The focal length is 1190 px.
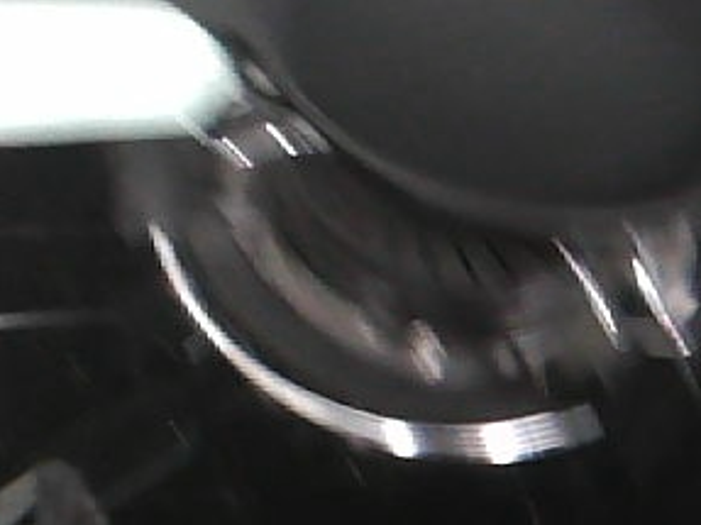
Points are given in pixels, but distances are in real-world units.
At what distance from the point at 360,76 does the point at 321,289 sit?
0.06m

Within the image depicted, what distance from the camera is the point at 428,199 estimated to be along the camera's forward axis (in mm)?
263

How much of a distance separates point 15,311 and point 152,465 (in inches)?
2.34

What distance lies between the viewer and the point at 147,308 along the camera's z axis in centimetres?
34.2

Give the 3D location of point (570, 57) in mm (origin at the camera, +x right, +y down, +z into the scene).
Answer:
(59, -55, 320)

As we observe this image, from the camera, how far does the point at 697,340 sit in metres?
0.35

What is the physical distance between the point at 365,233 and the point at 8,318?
100 mm

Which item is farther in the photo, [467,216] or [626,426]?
[626,426]

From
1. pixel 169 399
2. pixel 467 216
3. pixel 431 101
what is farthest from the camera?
pixel 169 399

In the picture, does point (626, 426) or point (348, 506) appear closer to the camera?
point (348, 506)

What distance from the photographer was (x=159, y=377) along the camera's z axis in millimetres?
331

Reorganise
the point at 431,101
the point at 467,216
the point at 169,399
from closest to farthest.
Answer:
the point at 467,216, the point at 431,101, the point at 169,399

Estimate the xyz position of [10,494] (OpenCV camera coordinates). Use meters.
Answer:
(-0.028, 0.019, 0.102)

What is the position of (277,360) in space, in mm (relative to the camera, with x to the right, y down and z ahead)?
(-20, 26, 327)

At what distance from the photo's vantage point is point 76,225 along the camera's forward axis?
1.165 feet

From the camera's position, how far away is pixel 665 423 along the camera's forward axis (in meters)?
0.34

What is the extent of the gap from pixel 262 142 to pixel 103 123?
6.9 centimetres

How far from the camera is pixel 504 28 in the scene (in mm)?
324

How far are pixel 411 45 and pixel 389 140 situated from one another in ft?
0.11

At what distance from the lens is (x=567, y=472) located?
328 mm

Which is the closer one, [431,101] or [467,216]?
[467,216]

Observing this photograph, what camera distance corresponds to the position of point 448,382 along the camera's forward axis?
324 mm

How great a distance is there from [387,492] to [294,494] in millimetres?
25
